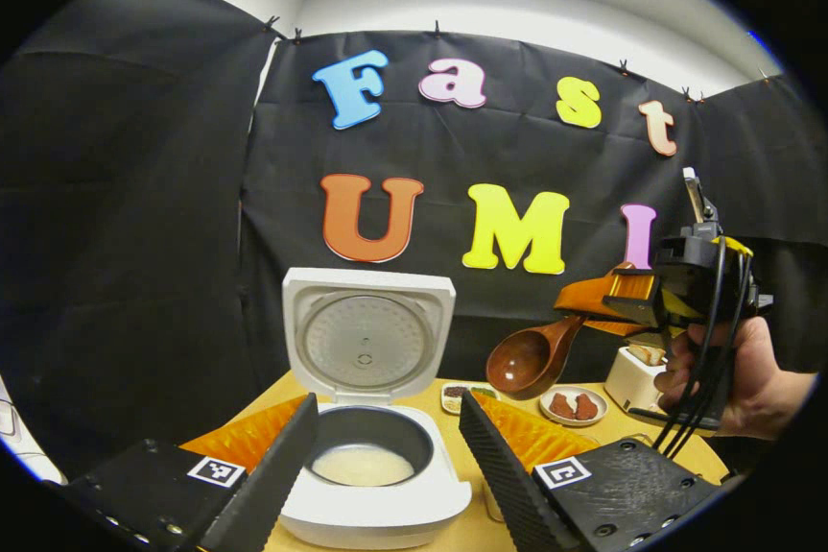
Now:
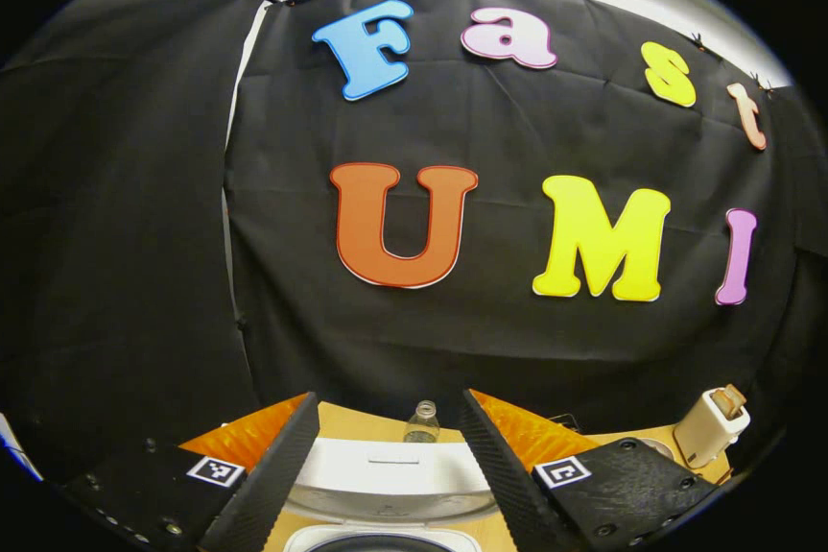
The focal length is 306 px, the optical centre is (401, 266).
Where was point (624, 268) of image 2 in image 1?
[531, 249]
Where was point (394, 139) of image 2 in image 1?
[367, 157]
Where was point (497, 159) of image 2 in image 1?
[437, 173]
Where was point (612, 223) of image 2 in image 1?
[520, 217]
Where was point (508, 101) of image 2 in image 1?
[447, 132]
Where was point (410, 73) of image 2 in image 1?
[381, 111]
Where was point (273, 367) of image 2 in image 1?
[264, 329]
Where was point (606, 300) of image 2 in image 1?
[520, 272]
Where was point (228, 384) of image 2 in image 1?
[227, 343]
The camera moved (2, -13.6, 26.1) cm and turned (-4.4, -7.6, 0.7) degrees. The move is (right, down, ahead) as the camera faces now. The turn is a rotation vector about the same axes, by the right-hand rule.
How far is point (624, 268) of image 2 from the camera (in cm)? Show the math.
Match in image 1: (531, 249)
Lens distortion: too large to triangulate
Depth by eye ≈ 55.2 cm
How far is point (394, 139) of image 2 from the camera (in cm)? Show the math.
Match in image 1: (367, 157)
Lens distortion: too large to triangulate
Depth by eye ≈ 59.5 cm
